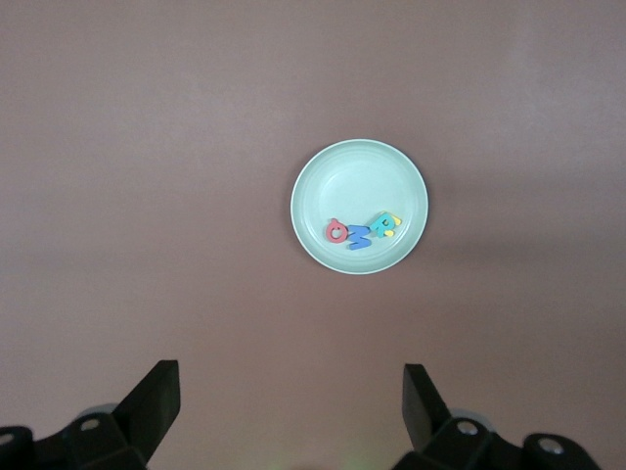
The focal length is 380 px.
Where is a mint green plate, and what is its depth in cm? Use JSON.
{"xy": [359, 206], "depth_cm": 57.6}
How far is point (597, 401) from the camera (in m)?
0.63
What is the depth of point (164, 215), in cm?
59.8
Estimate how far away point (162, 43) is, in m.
0.54
